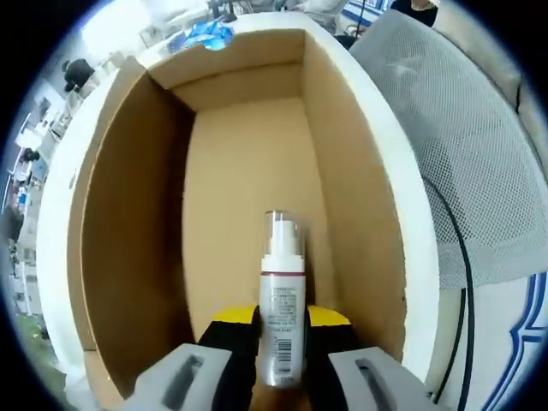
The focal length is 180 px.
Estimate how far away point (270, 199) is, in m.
0.145
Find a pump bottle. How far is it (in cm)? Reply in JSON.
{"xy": [280, 300], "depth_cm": 9.6}
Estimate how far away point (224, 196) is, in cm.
14.6
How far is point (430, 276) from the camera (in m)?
0.132
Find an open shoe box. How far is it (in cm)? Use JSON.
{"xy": [248, 171], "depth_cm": 15.0}
